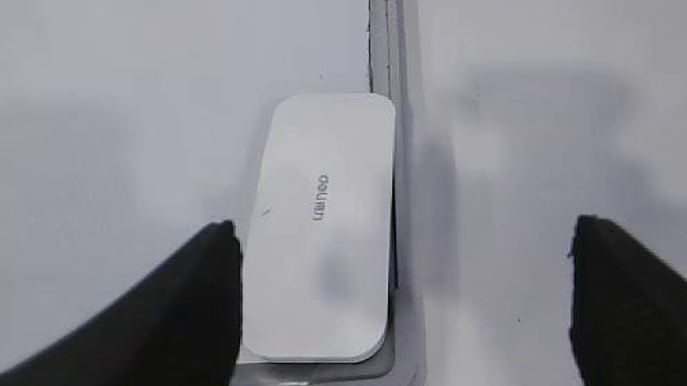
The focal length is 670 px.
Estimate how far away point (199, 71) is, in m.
0.385
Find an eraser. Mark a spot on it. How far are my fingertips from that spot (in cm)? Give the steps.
Where the fingertips would meet: at (404, 262), depth ≈ 12.1 cm
Eraser: at (320, 247), depth ≈ 27.9 cm
Ahead = object depth - fingertip depth = 27.9 - 12.1 = 15.8 cm
Right of the fingertips ≈ -3.6 cm
Down from the fingertips ≈ 2.7 cm
Distance = √(ahead² + right² + down²) = √(15.8² + (-3.6)² + 2.7²) = 16.4 cm
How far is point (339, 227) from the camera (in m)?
0.283
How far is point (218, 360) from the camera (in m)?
0.106
